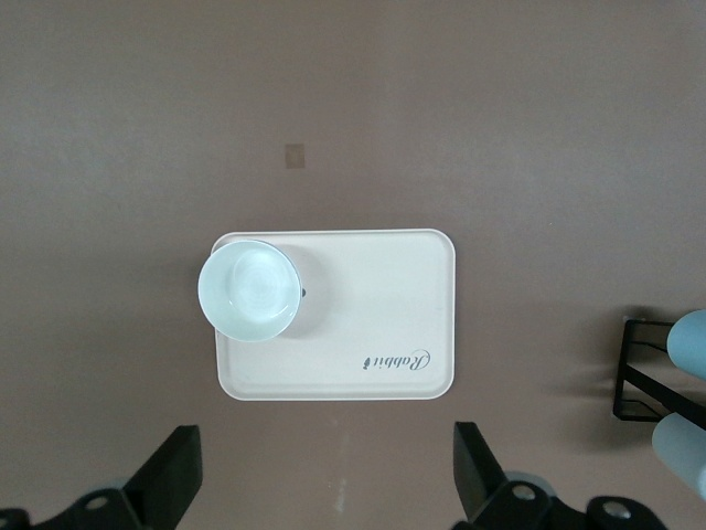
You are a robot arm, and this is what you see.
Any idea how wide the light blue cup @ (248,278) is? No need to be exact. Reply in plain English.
To fit around the light blue cup @ (248,278), the fingers should spread 12 cm.
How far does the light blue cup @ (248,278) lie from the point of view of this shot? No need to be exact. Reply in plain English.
Judging by eye, the light blue cup @ (248,278) is 53 cm from the camera.
